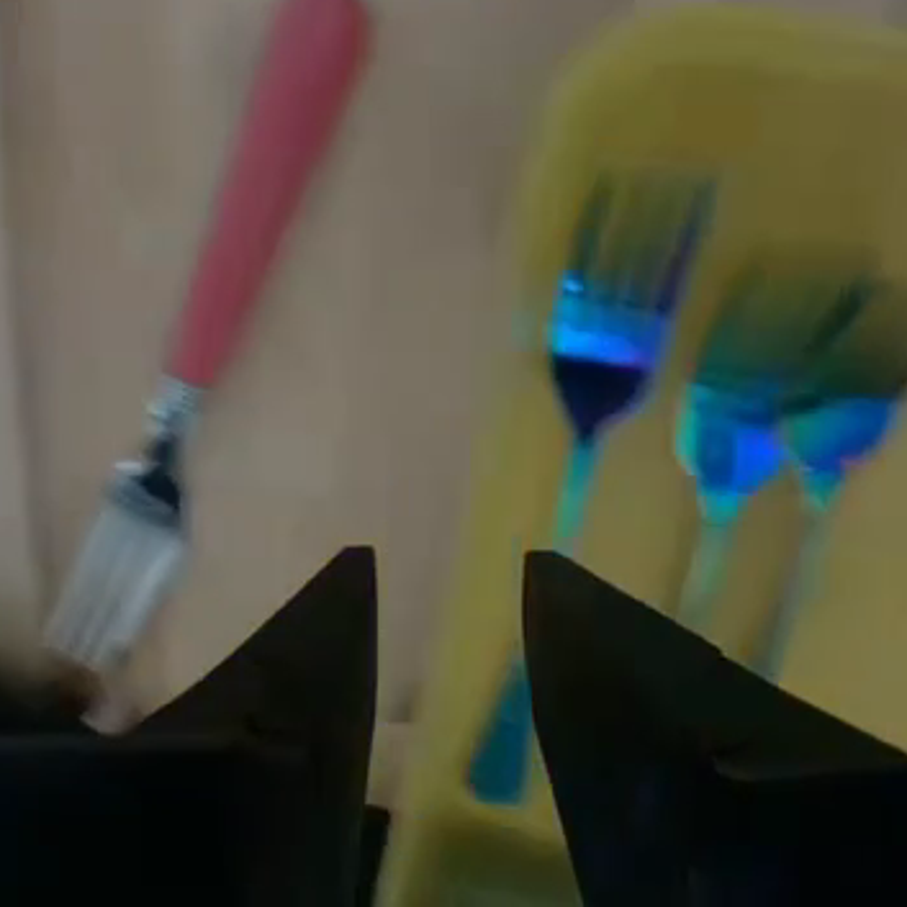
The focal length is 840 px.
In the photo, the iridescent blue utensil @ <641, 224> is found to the right of the gripper.
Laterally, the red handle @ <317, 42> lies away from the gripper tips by 2.6 cm to the left.
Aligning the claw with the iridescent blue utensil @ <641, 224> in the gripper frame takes 4.3 cm to the right and 4.0 cm up.
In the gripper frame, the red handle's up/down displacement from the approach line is 7.7 cm up.
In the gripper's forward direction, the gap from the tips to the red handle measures 9.5 cm.
